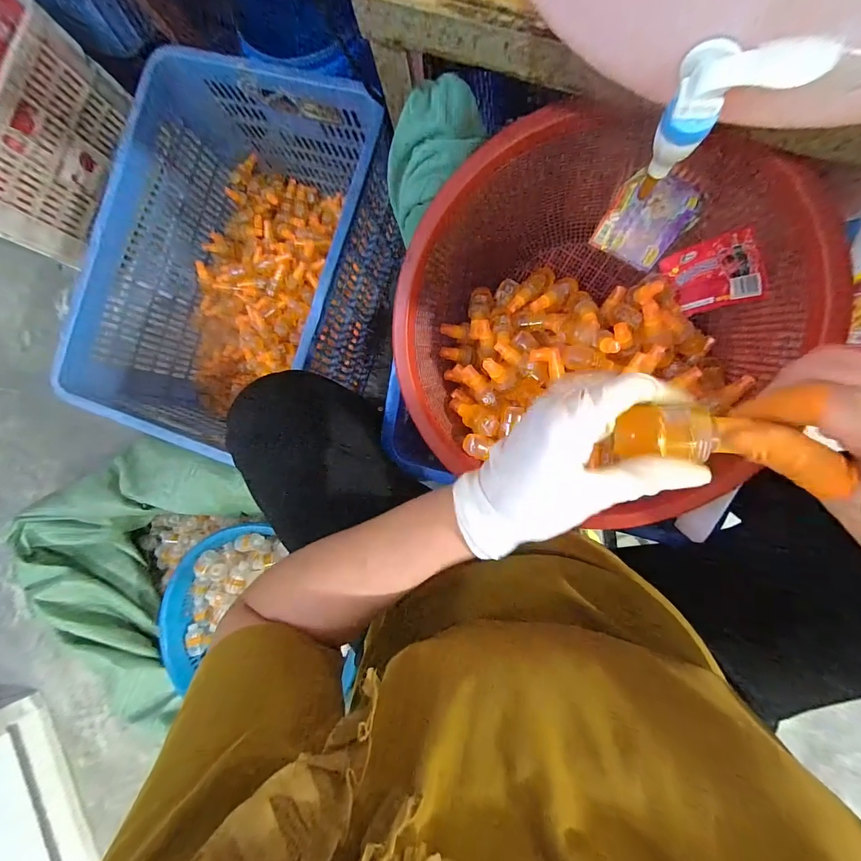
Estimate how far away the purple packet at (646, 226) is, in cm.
46.7
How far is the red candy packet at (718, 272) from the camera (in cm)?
45.3
